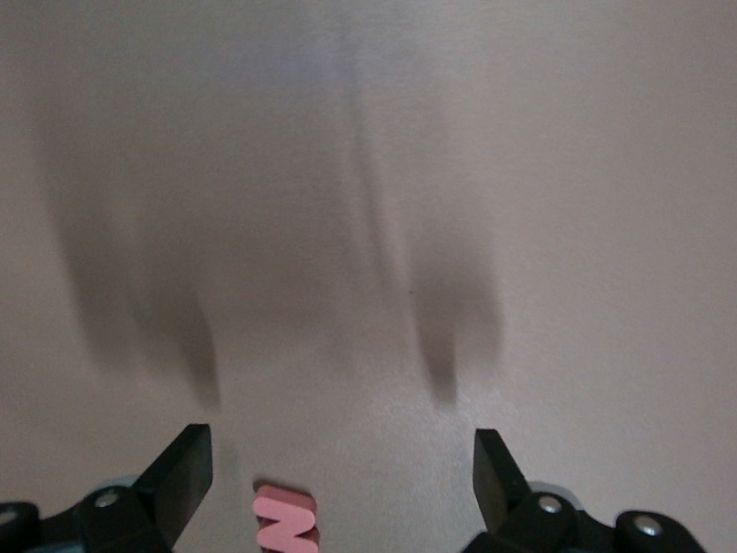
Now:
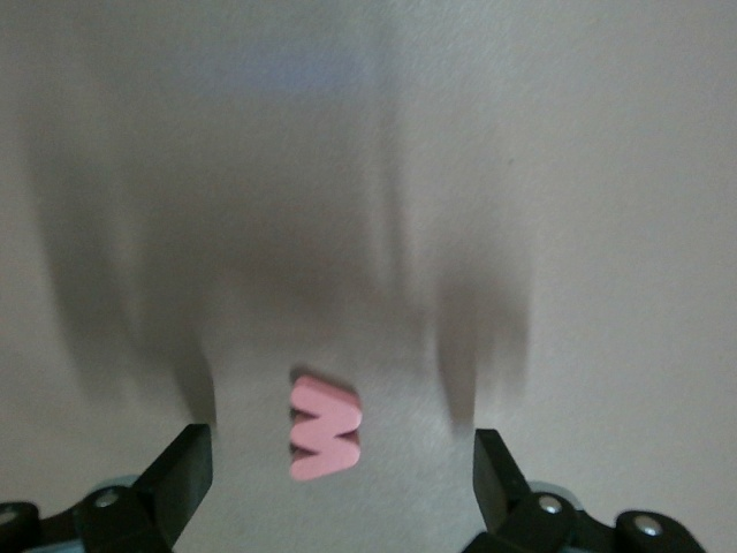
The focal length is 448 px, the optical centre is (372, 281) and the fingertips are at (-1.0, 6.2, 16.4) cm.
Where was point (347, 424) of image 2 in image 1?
[304, 526]
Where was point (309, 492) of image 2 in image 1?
out of view
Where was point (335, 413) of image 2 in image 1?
[293, 516]
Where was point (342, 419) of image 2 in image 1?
[299, 522]
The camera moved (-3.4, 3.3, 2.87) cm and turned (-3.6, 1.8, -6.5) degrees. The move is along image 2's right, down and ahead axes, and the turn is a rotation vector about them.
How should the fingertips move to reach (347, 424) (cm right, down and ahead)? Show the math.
Same point in image 1: (304, 526)
Lens distortion: small
With the camera's turn undone = (304, 526) rotated by (3.6, -1.8, 6.5) degrees = (267, 482)
Parallax in x = 267 - 347 = -80 px
Pixels from centre = 267 - 372 = -105 px
Depth = (focal length * move right - pixels from centre * move ahead) / parallax = (448 * (-3.4) - (-105) * 2.87) / (-80) = (-1523.2 - (-301.35)) / (-80) = -1221.85 / (-80) = 15.3 cm
Right of the camera = (x - centre x) * depth / focal length = (347 - 372) * 15.3 / 448 = -0.9 cm
Down from the camera = (y - centre y) * depth / focal length = (424 - 281) * 15.3 / 448 = 4.9 cm
From the fingertips = (right, down, depth) - fingertips = (-0.9, 4.9, 15.3) - (-1.0, 6.2, 16.4) = (0.1, -1.3, -1.1) cm
Between the fingers? maybe
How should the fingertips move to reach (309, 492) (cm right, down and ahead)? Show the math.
Same point in image 1: out of view, so can't triangulate
Depth ≈ 16.3 cm
Right of the camera = (x - centre x) * depth / focal length = (309 - 372) * 16.3 / 448 = -2.3 cm
Down from the camera = (y - centre y) * depth / focal length = (492 - 281) * 16.3 / 448 = 7.7 cm
From the fingertips = (right, down, depth) - fingertips = (-2.3, 7.7, 16.3) - (-1.0, 6.2, 16.4) = (-1.3, 1.5, -0.1) cm
Between the fingers? maybe
